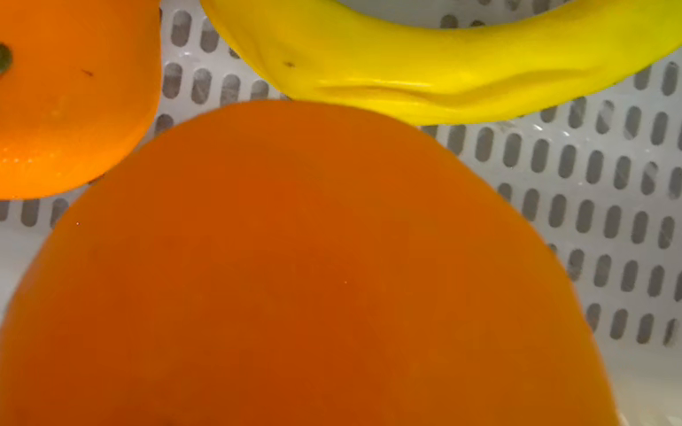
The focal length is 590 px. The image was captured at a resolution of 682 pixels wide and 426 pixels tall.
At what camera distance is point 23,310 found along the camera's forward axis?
0.066 meters

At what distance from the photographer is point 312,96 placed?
0.163m

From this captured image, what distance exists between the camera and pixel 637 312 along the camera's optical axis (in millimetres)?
221

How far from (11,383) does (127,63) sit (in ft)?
0.323

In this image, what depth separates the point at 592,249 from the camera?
0.214m

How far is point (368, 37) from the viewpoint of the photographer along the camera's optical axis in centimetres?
15.9

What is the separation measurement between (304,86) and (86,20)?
0.059 metres

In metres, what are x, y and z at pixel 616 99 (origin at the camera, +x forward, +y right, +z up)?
(0.202, 0.091, 0.037)

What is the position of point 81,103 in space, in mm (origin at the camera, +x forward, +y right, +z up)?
(140, -64, 25)

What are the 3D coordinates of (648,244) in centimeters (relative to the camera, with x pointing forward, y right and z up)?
(21.5, 10.4, -0.8)

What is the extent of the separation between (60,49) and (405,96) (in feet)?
0.295

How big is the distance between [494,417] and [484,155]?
149 millimetres

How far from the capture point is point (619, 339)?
0.730ft

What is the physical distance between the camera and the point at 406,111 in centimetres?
16.7

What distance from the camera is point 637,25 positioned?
0.165 metres

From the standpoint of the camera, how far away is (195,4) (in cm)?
18.1
